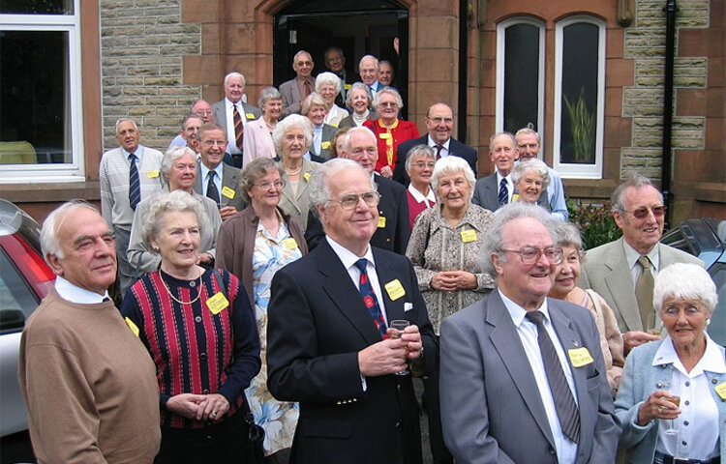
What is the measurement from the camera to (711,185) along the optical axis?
1054 cm

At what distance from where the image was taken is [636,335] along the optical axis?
4.30m

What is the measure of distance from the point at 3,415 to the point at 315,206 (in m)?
1.86

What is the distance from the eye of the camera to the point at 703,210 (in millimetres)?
10656

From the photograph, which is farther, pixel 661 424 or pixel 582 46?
pixel 582 46

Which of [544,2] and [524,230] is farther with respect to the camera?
[544,2]

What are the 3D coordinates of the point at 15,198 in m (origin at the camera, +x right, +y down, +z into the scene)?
(-4.80, -0.46, 11.44)

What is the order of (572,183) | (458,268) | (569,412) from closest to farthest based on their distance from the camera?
(569,412)
(458,268)
(572,183)

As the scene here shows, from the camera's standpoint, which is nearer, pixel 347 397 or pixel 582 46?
pixel 347 397

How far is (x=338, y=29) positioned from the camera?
14141 mm

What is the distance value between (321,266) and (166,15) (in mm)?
9171

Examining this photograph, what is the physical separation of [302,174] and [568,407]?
12.7 feet

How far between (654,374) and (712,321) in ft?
2.85

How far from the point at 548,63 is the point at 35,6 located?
7.42 m

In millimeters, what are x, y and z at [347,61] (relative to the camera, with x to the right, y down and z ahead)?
(-288, -3078, 14898)

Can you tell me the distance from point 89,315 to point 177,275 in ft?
3.25

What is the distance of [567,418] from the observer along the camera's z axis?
10.4ft

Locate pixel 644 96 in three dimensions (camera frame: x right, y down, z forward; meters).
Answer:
(3.72, -1.80, 10.95)

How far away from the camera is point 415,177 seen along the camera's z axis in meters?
6.85

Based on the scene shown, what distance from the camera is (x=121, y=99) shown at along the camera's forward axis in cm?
1205

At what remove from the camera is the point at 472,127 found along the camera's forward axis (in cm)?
1133

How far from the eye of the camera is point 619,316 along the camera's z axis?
459 centimetres

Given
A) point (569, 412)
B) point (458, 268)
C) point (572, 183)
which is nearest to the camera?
point (569, 412)
